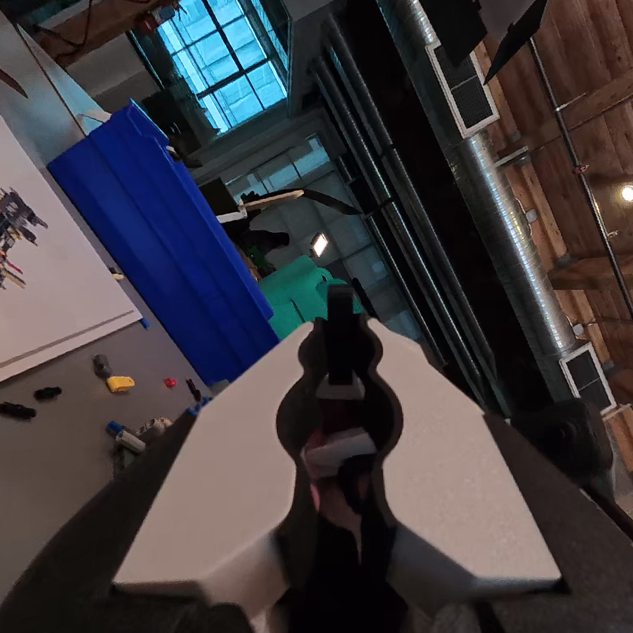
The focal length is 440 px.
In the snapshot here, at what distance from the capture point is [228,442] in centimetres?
8.7

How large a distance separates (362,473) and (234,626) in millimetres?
137

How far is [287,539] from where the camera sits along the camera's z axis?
66mm

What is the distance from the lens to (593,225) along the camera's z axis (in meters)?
3.867

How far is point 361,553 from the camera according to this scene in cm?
15.8

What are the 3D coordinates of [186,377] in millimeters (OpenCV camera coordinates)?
(-137, 71, 475)

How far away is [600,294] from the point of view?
13.604ft

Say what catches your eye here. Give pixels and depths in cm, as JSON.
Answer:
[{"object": "small black pin", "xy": [339, 339], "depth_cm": 13.8}]

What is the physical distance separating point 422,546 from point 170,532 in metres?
0.040

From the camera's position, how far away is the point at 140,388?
0.354 meters

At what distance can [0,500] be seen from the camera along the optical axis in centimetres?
17.2

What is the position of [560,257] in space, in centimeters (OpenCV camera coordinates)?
(244.5, -53.3, 439.5)

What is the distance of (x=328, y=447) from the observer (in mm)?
184
